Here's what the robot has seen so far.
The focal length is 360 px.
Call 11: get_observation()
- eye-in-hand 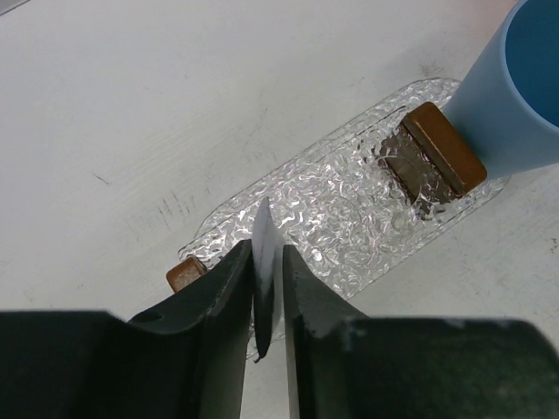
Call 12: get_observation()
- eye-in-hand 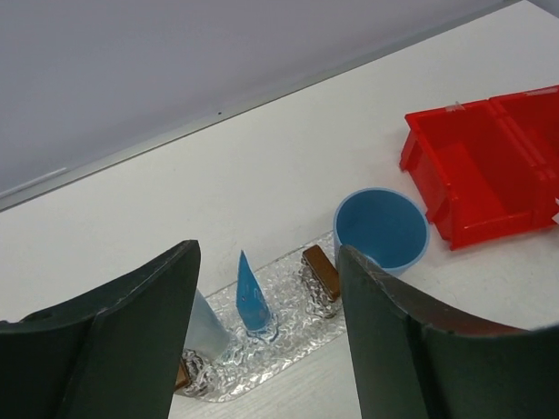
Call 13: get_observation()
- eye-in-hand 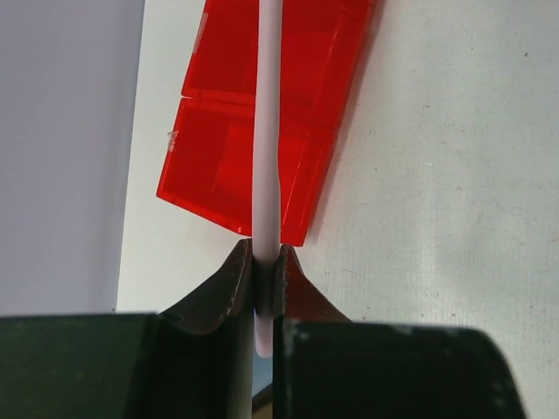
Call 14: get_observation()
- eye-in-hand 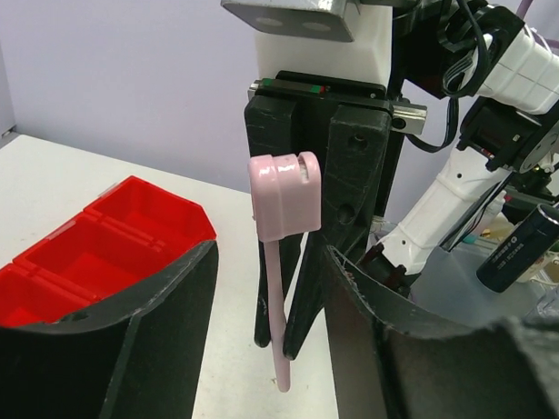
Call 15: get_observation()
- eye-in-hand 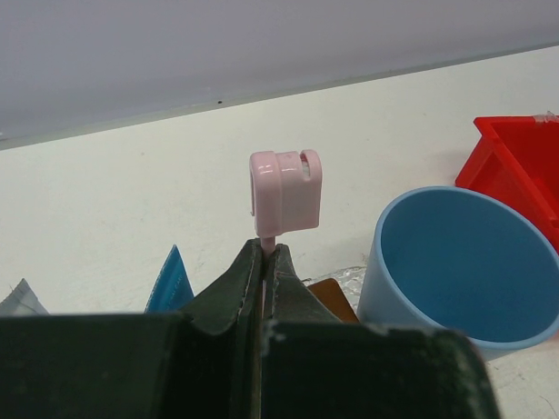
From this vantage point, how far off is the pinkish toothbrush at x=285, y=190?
~4.5 inches.

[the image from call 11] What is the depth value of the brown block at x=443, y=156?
~8.2 inches.

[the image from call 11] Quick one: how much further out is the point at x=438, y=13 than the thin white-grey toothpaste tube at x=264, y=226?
~7.2 inches.

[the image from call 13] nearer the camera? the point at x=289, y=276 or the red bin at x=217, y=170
The point at x=289, y=276.

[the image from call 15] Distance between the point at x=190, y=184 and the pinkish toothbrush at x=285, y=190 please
~10.6 inches.

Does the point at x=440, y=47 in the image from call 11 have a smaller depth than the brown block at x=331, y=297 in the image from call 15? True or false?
False.

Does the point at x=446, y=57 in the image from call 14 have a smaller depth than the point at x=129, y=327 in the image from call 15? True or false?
False.

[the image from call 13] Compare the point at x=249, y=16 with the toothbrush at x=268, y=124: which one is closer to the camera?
The toothbrush at x=268, y=124.

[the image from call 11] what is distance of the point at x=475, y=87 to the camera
~7.6 inches.

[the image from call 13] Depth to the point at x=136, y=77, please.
~25.4 inches.

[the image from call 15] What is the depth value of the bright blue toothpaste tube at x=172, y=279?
~4.7 inches.

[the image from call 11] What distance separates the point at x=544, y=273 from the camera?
~10.9 inches.

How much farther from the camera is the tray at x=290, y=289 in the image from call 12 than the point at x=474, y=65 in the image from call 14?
8.3 inches.

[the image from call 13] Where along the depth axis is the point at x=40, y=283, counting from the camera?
~20.9 inches.

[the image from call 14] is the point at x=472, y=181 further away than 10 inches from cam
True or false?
True.

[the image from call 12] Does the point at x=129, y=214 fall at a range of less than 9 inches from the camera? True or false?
False.

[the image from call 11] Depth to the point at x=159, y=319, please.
~2.8 inches.

